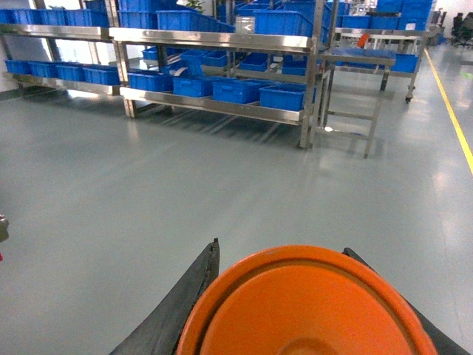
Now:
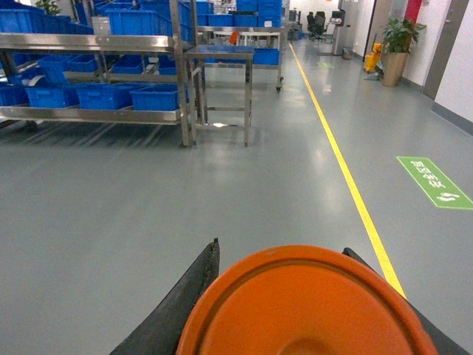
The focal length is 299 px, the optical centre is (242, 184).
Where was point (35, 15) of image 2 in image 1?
[193, 15]
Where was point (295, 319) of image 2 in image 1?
moved
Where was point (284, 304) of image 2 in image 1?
moved
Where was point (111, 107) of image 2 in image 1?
[239, 101]
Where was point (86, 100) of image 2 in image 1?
[219, 93]
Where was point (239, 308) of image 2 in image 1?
moved
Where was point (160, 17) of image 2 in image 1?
[303, 17]
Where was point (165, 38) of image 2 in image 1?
[305, 38]
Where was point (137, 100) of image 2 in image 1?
[264, 97]
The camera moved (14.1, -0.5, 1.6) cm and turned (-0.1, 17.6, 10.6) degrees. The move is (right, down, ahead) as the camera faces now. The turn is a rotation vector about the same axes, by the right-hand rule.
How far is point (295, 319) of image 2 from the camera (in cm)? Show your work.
Match in image 1: it moved, so can't triangulate
Depth by eye ≈ 6.5 cm
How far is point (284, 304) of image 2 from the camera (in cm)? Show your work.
Match in image 1: it moved, so can't triangulate
Depth by eye ≈ 6.6 cm
